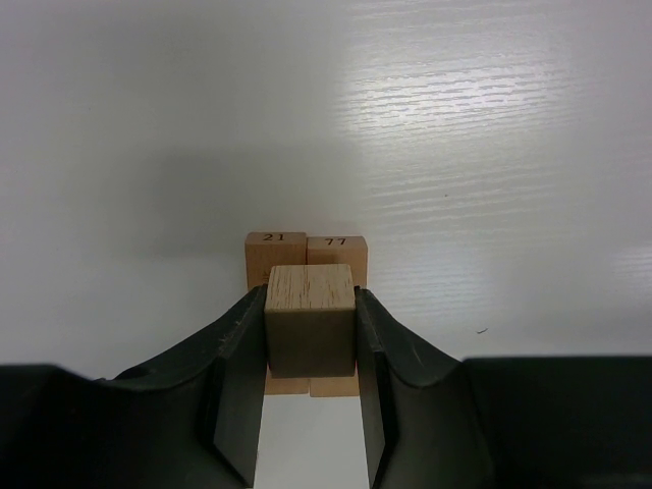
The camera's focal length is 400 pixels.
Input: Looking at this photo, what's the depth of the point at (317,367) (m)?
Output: It's 0.133 meters away.
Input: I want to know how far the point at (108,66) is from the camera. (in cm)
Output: Close to 14.5 centimeters.
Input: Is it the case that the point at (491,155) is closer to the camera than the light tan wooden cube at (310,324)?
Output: no
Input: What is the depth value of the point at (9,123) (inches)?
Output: I'd estimate 5.9 inches.
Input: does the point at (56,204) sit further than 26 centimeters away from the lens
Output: no
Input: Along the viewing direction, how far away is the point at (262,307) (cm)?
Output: Somewhere near 12.5 centimeters.
